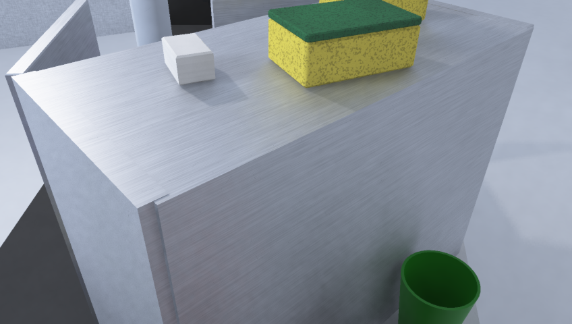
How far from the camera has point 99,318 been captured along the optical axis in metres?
0.482

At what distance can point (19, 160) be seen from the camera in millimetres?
1971

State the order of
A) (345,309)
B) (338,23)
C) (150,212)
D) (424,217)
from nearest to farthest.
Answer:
(150,212) → (338,23) → (345,309) → (424,217)

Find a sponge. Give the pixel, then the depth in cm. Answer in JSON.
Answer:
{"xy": [342, 40], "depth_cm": 31.7}

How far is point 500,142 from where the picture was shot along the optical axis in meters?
2.163

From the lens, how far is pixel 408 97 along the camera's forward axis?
33.9 centimetres

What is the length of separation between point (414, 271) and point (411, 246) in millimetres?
36

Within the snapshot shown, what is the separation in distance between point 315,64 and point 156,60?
13.7 cm

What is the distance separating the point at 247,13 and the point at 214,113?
11.43 inches

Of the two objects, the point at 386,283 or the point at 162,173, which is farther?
the point at 386,283

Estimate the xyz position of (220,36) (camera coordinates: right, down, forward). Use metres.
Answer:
(-0.061, -0.117, 0.417)

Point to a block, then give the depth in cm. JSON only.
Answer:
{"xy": [188, 59], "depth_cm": 31.8}

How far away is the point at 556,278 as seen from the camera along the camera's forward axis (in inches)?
57.69

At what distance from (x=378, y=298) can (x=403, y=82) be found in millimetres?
256

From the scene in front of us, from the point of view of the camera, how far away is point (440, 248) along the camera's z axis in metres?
0.566

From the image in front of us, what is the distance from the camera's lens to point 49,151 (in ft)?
1.087

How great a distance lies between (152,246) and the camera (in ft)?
0.759

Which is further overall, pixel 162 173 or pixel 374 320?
pixel 374 320

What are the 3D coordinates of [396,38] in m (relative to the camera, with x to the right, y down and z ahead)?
(0.084, -0.093, 0.339)
